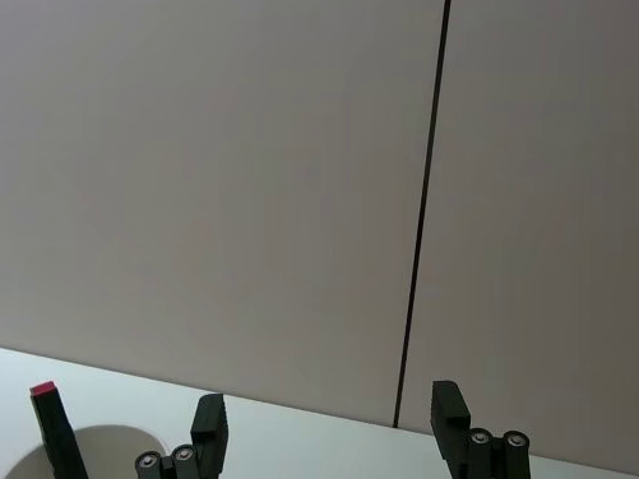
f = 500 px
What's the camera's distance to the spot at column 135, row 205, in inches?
20.9in
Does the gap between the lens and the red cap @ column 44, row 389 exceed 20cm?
yep
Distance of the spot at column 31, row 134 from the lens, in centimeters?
53.0cm
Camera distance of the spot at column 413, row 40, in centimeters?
42.8cm
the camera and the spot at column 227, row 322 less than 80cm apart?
yep
